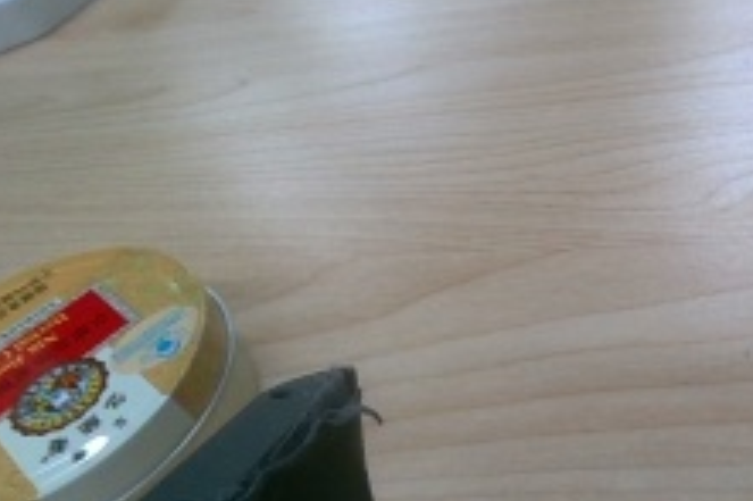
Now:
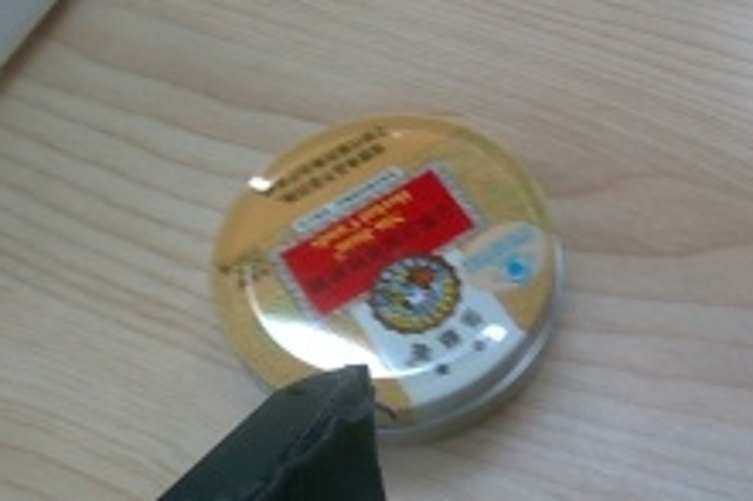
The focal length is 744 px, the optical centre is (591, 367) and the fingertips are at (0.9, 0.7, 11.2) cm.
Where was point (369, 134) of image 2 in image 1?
[36, 279]
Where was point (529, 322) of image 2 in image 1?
[174, 386]
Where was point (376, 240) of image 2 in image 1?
[26, 362]
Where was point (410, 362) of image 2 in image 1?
[45, 459]
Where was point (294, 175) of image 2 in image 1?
out of view
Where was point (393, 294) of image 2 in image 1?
[37, 403]
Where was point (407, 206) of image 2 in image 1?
[62, 325]
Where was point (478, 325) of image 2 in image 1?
[121, 404]
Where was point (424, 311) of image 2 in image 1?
[66, 408]
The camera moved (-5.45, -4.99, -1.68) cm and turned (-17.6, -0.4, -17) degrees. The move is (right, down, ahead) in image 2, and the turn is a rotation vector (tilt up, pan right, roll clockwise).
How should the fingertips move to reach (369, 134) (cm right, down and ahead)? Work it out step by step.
Match in image 1: (36, 279)
Lens distortion: small
Corrected for the turn = (36, 279) rotated by (17.6, 0.4, 17) degrees = (66, -151)
Disparity in x = 66 - 369 = -303 px
Pixels from centre = 66 - 591 = -525 px
Depth = (focal length * move right - pixels from centre * move ahead) / disparity = (744 * (-5.45) - (-525) * (-1.68)) / (-303) = (-4054.8 - 882) / (-303) = -4936.8 / (-303) = 16.3 cm
Right of the camera = (x - centre x) * depth / focal length = (369 - 591) * 16.3 / 744 = -4.9 cm
Down from the camera = (y - centre y) * depth / focal length = (134 - 367) * 16.3 / 744 = -5.1 cm
From the fingertips = (right, down, depth) - fingertips = (-4.9, -5.1, 16.3) - (0.9, 0.7, 11.2) = (-5.8, -5.8, 5.1) cm
Between the fingers? no
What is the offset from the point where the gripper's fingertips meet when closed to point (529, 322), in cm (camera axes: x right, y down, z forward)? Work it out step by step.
Match in image 1: (174, 386)
Lens distortion: small
Corrected for the turn = (174, 386) rotated by (17.6, 0.4, 17) degrees = (202, 22)
Disparity in x = 202 - 529 = -327 px
Pixels from centre = 202 - 591 = -389 px
Depth = (focal length * move right - pixels from centre * move ahead) / disparity = (744 * (-5.45) - (-389) * (-1.68)) / (-327) = (-4054.8 - 653.52) / (-327) = -4708.32 / (-327) = 14.4 cm
Right of the camera = (x - centre x) * depth / focal length = (529 - 591) * 14.4 / 744 = -1.2 cm
Down from the camera = (y - centre y) * depth / focal length = (322 - 367) * 14.4 / 744 = -0.9 cm
From the fingertips = (right, down, depth) - fingertips = (-1.2, -0.9, 14.4) - (0.9, 0.7, 11.2) = (-2.1, -1.6, 3.2) cm
Between the fingers? no
